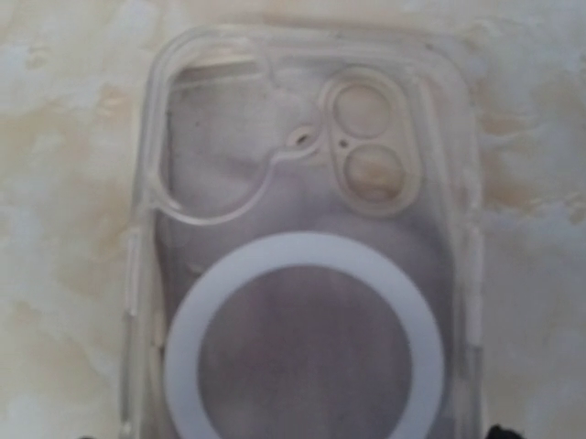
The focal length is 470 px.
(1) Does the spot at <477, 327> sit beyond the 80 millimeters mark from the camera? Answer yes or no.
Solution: Yes
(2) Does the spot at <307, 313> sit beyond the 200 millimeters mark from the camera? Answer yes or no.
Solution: No
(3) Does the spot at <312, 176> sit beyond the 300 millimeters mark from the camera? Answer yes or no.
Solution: No
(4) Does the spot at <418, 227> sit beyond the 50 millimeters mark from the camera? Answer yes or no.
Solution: Yes
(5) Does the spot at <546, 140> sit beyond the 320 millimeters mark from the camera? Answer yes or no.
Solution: No
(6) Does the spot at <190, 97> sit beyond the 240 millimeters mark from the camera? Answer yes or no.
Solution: No
